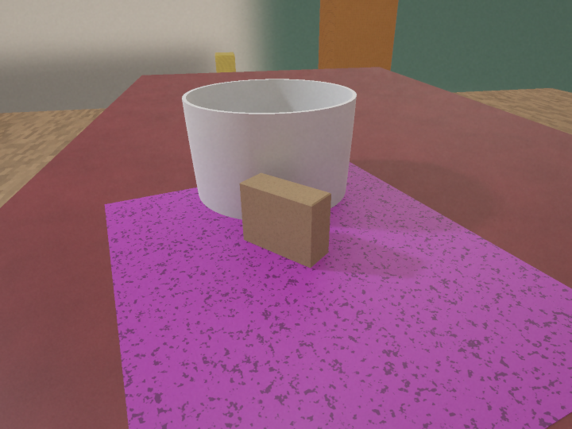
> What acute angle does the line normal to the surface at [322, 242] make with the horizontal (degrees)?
0
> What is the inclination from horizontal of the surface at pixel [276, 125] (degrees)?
89
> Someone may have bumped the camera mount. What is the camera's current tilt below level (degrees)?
28
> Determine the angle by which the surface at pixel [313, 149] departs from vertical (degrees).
2
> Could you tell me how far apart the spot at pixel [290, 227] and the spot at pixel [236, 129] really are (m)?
0.08
